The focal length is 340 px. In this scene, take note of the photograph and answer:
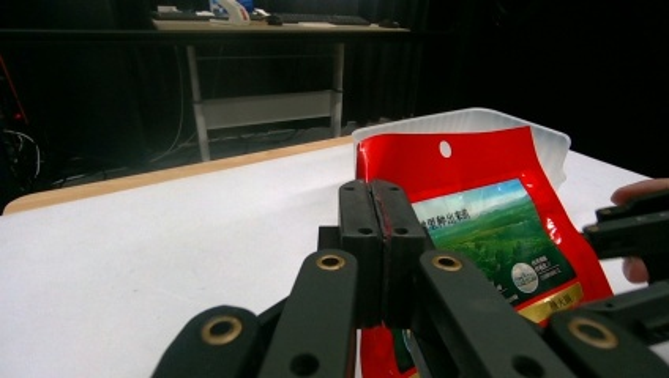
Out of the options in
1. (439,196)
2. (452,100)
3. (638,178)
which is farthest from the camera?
(452,100)

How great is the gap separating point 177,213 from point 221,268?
10.8 cm

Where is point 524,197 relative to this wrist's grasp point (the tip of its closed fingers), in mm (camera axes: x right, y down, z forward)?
(83, -3, 52)

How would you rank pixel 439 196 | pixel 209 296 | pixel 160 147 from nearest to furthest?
pixel 439 196 → pixel 209 296 → pixel 160 147

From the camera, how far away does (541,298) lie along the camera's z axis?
13.8 centimetres

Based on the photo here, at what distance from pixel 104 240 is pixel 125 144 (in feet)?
4.676

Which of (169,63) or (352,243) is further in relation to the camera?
(169,63)

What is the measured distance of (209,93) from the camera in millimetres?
1687

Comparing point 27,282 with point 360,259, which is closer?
point 360,259

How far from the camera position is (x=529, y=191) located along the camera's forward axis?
0.551 feet

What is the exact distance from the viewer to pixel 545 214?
16.4 centimetres

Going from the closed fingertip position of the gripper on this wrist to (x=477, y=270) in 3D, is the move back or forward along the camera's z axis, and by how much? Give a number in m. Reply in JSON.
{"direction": "back", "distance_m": 0.046}

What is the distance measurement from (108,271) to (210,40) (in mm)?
848

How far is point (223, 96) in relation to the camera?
1735 mm

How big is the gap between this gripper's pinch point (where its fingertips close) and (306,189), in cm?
32.5

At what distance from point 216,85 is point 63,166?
77.0cm

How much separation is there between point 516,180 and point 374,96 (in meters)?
2.297

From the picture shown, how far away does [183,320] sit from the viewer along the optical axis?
26.2 cm

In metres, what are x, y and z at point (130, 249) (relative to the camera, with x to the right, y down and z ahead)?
(-0.196, 0.058, 0.326)

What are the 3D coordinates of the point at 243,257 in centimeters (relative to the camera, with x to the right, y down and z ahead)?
(-8.6, 6.5, 32.5)

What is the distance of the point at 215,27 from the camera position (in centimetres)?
101.0

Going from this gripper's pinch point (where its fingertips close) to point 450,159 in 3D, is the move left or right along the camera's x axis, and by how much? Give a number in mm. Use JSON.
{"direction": "right", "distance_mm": 44}

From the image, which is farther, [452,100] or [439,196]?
[452,100]

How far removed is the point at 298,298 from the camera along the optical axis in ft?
0.194

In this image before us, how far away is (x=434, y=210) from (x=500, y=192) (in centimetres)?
3.9

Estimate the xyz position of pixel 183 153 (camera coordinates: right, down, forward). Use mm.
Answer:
(-819, -195, 1853)

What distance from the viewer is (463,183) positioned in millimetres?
161
